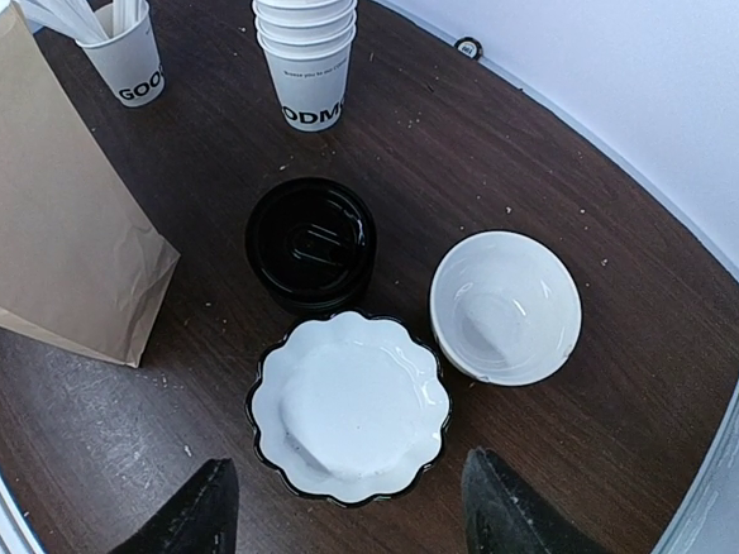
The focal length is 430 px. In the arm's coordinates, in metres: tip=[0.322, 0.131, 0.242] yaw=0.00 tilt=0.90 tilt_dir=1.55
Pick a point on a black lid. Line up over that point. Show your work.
Black lid: at (310, 237)
Where the gripper would land: (343, 463)
Offset right in the image ≈ -0.022 m
Offset up in the image ≈ 0.155 m
Image right, in the arm's axes = (cos(yaw), sin(yaw)) = (cos(0.00), sin(0.00)) = (1.000, 0.000)
Image up, in the arm's axes = (-sin(yaw), cos(yaw)) = (0.000, 1.000)
Move = offset right * image right + offset up * image up = -0.022 * (1.000, 0.000) + 0.155 * (0.000, 1.000) = (-0.022, 0.155) m
Goal = tip + move = (0.322, 0.131) + (-0.022, 0.155) = (0.300, 0.286) m
Length of the move = sqrt((-0.022)^2 + 0.155^2) = 0.157 m
Lined up before the move (within 0.02 m)? 0.157 >= 0.02, so no
